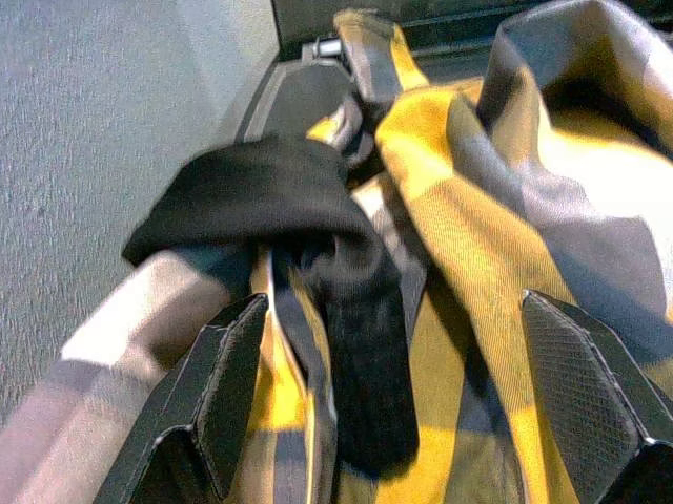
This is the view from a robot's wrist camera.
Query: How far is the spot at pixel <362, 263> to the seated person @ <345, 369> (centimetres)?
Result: I can't see the seated person here.
